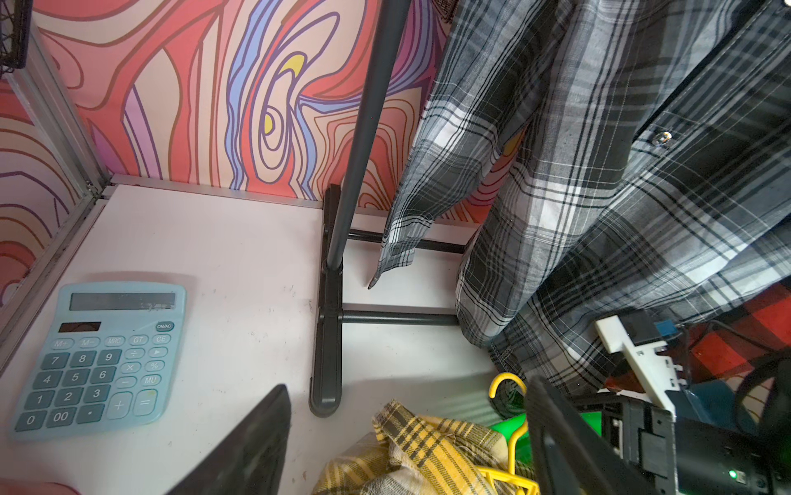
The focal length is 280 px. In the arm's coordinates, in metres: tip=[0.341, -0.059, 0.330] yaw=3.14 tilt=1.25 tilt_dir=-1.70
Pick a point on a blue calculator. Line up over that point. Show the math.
Blue calculator: pixel (99, 361)
Where the gripper would land: (299, 486)
Offset right in the picture ~ -0.235 m
Offset up in the picture ~ 0.093 m
Picture right, in the arm's axes = (cos(yaw), sin(yaw)) = (cos(3.14), sin(3.14)) = (-1.000, 0.002)
Picture up, in the arm's axes = (-sin(yaw), cos(yaw)) = (-0.002, -1.000)
Move = offset right * picture right + offset up * picture up = -0.235 * (-1.000, 0.002) + 0.093 * (-0.002, -1.000) = (0.235, -0.093) m
Goal = tip + move = (0.341, -0.059) + (0.235, -0.093) = (0.576, -0.152) m
Distance to move = sqrt(0.235**2 + (-0.093)**2) = 0.253 m
Lined up before the move (within 0.02 m)? 0.253 >= 0.02, so no
